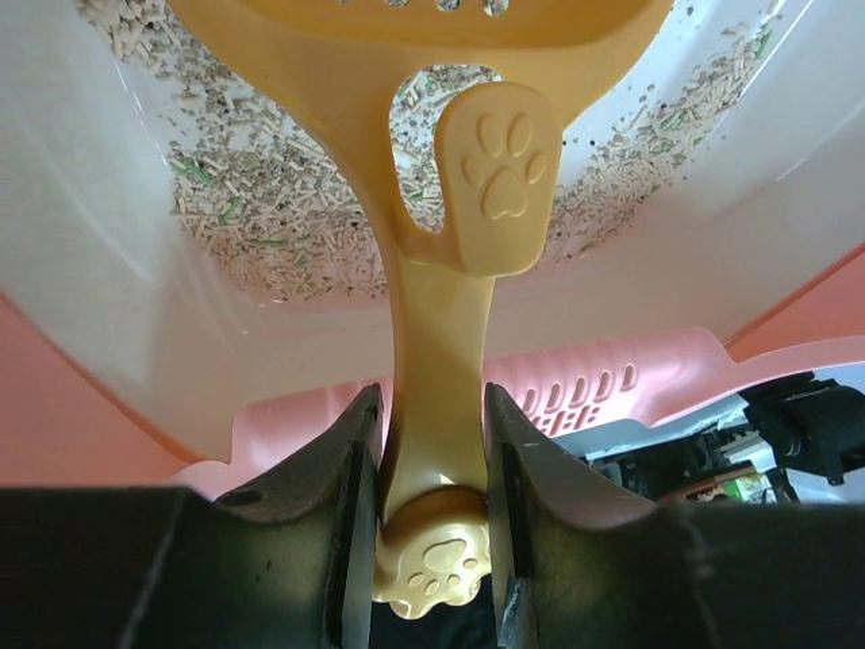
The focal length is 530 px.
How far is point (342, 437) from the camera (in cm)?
10.2
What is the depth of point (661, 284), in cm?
28.9
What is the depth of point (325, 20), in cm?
8.4
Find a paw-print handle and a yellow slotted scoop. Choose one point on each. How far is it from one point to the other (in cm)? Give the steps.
Paw-print handle: pixel (500, 129), depth ≈ 8.6 cm
Yellow slotted scoop: pixel (331, 60), depth ≈ 8.6 cm
Offset across the image ≈ 3.0 cm
Depth offset = 8.6 - 8.6 = 0.0 cm
Straight-line distance = sqrt(offset across the image^2 + depth offset^2) = sqrt(3.0^2 + 0.0^2) = 3.0 cm
